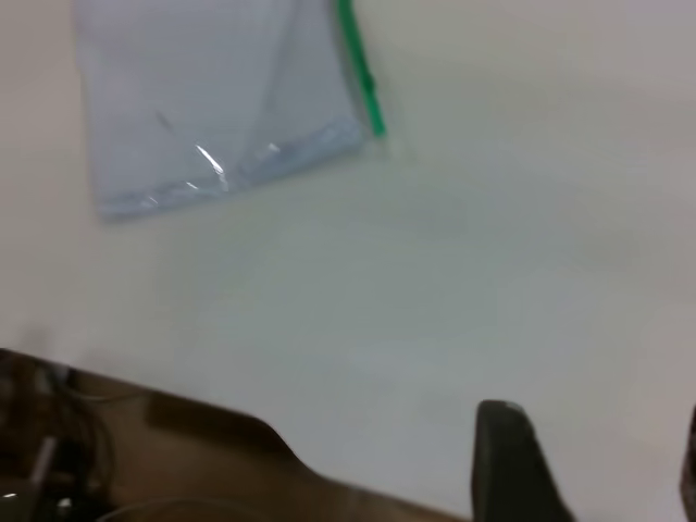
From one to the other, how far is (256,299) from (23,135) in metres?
0.255

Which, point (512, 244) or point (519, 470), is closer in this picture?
point (519, 470)

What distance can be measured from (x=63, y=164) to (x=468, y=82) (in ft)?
1.088

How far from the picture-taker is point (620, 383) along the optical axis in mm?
430

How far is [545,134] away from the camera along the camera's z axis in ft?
1.616

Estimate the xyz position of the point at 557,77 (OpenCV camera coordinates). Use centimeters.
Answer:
(16.3, -14.4, 50.6)

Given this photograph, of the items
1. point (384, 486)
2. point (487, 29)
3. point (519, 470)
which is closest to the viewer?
point (519, 470)

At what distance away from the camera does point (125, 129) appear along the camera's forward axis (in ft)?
1.788

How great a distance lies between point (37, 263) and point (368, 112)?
0.930ft

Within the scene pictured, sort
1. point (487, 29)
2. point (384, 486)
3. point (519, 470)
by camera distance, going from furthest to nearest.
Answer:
point (487, 29) → point (384, 486) → point (519, 470)

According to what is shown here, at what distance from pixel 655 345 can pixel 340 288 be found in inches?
8.34

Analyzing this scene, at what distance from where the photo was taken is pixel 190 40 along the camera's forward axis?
56.3 centimetres

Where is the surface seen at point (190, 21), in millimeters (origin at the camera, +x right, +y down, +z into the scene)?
(-129, -210, 569)

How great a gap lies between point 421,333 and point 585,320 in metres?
0.109

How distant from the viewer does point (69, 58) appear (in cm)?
57.7

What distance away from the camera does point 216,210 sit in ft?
1.678

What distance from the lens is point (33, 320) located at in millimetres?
505

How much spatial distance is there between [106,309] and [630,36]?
448 mm

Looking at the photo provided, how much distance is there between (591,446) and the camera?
42.0 centimetres

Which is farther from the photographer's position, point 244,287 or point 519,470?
point 244,287

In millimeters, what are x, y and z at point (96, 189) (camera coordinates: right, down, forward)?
(-197, -62, 533)

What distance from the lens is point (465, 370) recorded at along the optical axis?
44.6cm

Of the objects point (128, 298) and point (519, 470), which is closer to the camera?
point (519, 470)
